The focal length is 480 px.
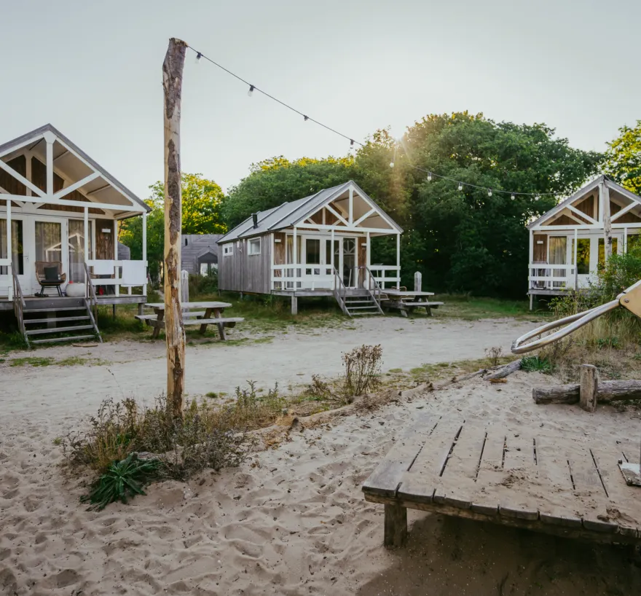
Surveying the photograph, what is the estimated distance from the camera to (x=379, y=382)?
6.93 metres

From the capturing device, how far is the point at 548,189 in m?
25.7

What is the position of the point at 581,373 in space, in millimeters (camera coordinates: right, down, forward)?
(3095, 894, 5746)

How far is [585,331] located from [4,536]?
895cm

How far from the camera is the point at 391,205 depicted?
86.2ft

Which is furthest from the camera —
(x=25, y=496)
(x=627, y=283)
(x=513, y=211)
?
(x=513, y=211)

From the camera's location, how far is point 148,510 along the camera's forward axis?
3584 mm

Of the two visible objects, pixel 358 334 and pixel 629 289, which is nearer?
pixel 629 289

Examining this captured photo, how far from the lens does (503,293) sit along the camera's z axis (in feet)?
85.3

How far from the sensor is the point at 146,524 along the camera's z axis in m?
3.41

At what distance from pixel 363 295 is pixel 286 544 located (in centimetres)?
1591

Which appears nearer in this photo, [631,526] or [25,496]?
[631,526]

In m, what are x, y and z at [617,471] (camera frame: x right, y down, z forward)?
(2.03, 1.19, 3.32)

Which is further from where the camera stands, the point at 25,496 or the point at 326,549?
the point at 25,496

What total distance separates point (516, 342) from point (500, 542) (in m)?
1.37

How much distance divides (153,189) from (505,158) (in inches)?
1796

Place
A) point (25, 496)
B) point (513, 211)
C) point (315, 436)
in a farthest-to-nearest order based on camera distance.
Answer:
point (513, 211), point (315, 436), point (25, 496)

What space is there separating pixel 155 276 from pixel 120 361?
31.0m

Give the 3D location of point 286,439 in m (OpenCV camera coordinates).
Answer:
(-0.33, 1.39, 4.75)

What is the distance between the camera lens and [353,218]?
2186 centimetres

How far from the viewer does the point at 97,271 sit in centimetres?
1384

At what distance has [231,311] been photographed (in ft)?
63.7

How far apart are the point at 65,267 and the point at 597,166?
28.4 metres
